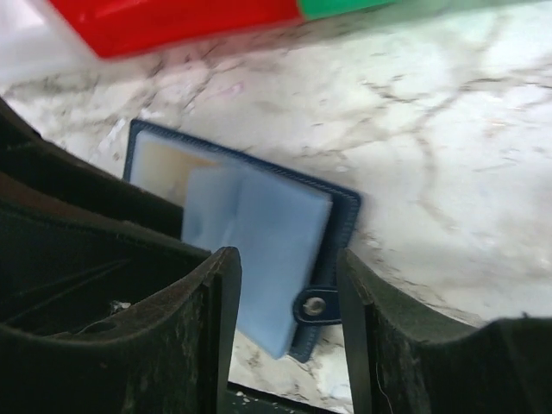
point (366,231) depth (from camera) (cm) = 20.4
farther one between point (131,53) and point (123,241) = point (131,53)
3D distance between point (314,182) and point (312,264) (cm) = 4.5
